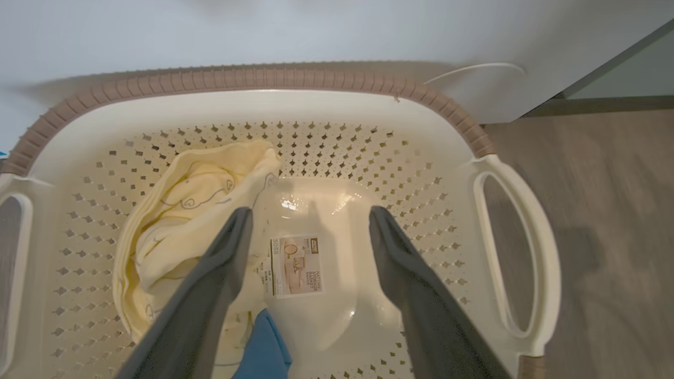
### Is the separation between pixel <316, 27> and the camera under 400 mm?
Yes.

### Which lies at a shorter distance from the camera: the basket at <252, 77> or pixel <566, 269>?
The basket at <252, 77>.

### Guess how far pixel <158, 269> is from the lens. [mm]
187 mm.

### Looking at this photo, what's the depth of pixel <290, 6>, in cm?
14.3 cm.

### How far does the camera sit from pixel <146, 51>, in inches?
6.2 in.

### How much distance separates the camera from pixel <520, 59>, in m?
0.221 m.

